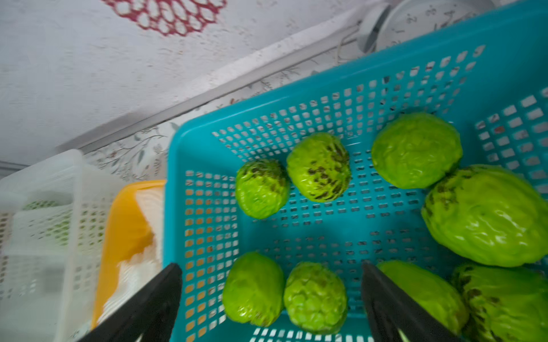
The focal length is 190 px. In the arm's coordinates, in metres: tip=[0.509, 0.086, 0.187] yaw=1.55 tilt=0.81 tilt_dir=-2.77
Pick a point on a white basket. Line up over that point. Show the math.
White basket: pixel (50, 238)
Spot straight below the gripper: (321, 245)
Error right in the picture ~ -0.390 m
Error up in the picture ~ 0.002 m
Picture right, in the arm's axes = (cos(yaw), sin(yaw)) = (cos(1.55), sin(1.55)) = (0.021, 1.000)
Picture up, in the arm's axes = (-sin(yaw), cos(yaw)) = (-1.000, 0.021)
Move = error right * picture right + error up * picture up = -0.390 * (0.021, 1.000) + 0.002 * (-1.000, 0.021) = (-0.010, -0.390) m
Target = tip + move = (0.509, 0.086) + (-0.010, -0.390) = (0.499, -0.304) m
Distance to move = sqrt((-0.010)**2 + (-0.390)**2) = 0.390 m
Lined up already (within 0.02 m)? 0.390 >= 0.02, so no
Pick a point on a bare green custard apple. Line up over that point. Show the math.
Bare green custard apple: pixel (318, 159)
Spot straight below the gripper: (321, 245)
Error right in the picture ~ 0.013 m
Error up in the picture ~ 0.081 m
Picture right, in the arm's axes = (cos(yaw), sin(yaw)) = (cos(1.55), sin(1.55)) = (0.021, 1.000)
Picture up, in the arm's axes = (-sin(yaw), cos(yaw)) = (-1.000, 0.021)
Move = error right * picture right + error up * picture up = 0.013 * (0.021, 1.000) + 0.081 * (-1.000, 0.021) = (-0.081, 0.015) m
Target = tip + move = (0.509, 0.086) + (-0.081, 0.015) = (0.428, 0.101) m
Distance to move = sqrt((-0.081)**2 + 0.015**2) = 0.082 m
Lined up already (within 0.02 m)? 0.082 >= 0.02, so no
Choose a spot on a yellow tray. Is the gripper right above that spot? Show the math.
Yellow tray: pixel (128, 232)
Spot straight below the gripper: (321, 245)
Error right in the picture ~ -0.307 m
Error up in the picture ~ 0.010 m
Picture right, in the arm's axes = (cos(yaw), sin(yaw)) = (cos(1.55), sin(1.55)) = (0.021, 1.000)
Picture up, in the arm's axes = (-sin(yaw), cos(yaw)) = (-1.000, 0.021)
Move = error right * picture right + error up * picture up = -0.307 * (0.021, 1.000) + 0.010 * (-1.000, 0.021) = (-0.016, -0.307) m
Target = tip + move = (0.509, 0.086) + (-0.016, -0.307) = (0.493, -0.221) m
Distance to move = sqrt((-0.016)**2 + (-0.307)**2) = 0.307 m
Lined up (within 0.02 m)? 0.307 >= 0.02, so no
